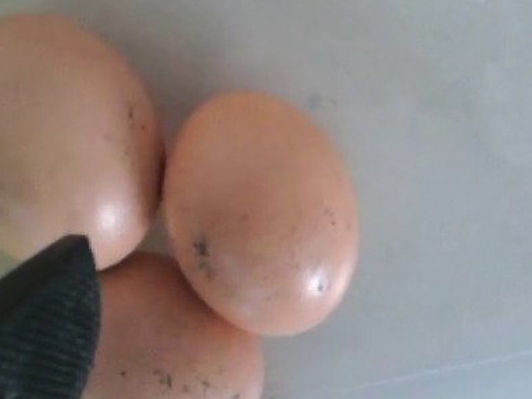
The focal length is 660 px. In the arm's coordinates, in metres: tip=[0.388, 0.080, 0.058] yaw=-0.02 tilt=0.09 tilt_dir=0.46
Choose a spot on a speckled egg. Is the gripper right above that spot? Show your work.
Speckled egg: pixel (260, 213)
Going straight down, the gripper lands at: (340, 239)
Error right in the picture ~ -0.016 m
Error up in the picture ~ 0.006 m
Picture right, in the arm's axes = (cos(yaw), sin(yaw)) = (cos(-0.02), sin(-0.02)) = (1.000, -0.020)
Picture up, in the arm's axes = (-sin(yaw), cos(yaw)) = (0.020, 1.000)
Move = error right * picture right + error up * picture up = -0.016 * (1.000, -0.020) + 0.006 * (0.020, 1.000) = (-0.016, 0.006) m
New position = tip + move = (0.388, 0.080) + (-0.016, 0.006) = (0.372, 0.086) m
Length of the move = sqrt((-0.016)**2 + 0.006**2) = 0.017 m
Lined up (within 0.02 m)? 0.017 < 0.02, so yes
